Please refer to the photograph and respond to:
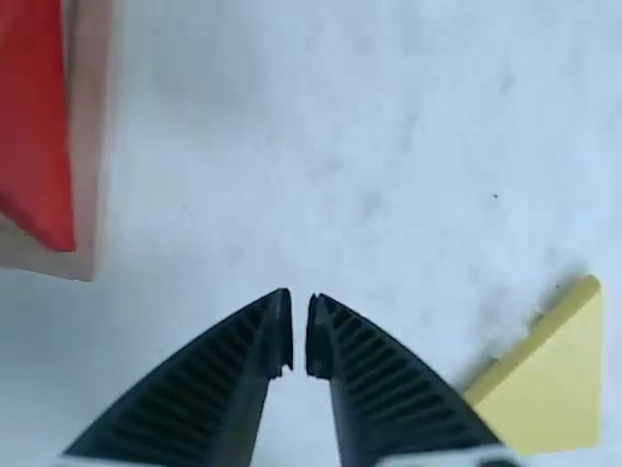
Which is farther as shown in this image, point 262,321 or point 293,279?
point 293,279

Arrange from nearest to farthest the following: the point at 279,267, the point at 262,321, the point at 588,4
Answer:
the point at 262,321, the point at 588,4, the point at 279,267

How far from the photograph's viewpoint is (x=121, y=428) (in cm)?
8.9

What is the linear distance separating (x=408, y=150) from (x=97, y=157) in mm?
98

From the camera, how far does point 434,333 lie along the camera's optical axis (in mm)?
201

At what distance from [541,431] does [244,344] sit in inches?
5.89

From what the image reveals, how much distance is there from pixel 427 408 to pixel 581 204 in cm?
11.5

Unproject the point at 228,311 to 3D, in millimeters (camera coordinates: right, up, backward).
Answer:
(-30, -28, -199)

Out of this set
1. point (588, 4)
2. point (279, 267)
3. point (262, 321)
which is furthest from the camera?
point (279, 267)

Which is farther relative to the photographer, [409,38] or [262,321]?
[409,38]

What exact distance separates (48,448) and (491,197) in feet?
0.66

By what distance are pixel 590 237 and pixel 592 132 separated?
3.6cm

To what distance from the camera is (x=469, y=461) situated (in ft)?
0.26

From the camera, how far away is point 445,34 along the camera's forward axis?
0.16 m

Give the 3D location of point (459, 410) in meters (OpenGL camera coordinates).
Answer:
(0.025, -0.029, -0.092)

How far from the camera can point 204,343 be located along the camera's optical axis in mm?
109

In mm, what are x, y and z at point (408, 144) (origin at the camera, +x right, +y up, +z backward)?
(30, 28, -170)

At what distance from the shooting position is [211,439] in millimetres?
88

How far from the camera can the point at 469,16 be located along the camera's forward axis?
0.503ft

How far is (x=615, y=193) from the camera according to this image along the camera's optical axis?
176 mm

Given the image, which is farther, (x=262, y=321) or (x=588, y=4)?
(x=588, y=4)

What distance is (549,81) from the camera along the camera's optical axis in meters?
0.16
